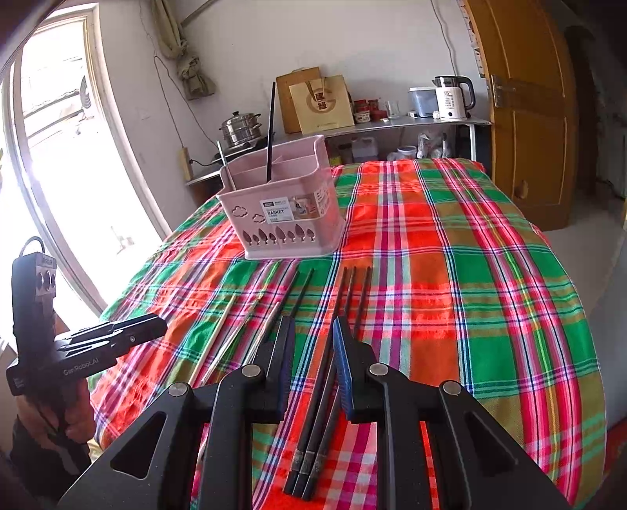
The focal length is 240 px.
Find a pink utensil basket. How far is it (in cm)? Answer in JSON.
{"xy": [288, 216], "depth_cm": 29.6}
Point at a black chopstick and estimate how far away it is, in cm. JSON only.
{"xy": [269, 176], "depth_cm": 30.8}
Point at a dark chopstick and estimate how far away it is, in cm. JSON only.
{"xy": [303, 438], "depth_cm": 14.5}
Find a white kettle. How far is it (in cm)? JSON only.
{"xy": [451, 101], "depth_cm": 80.9}
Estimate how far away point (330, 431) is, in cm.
14.5
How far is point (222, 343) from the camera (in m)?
0.242
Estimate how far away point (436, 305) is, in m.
0.206
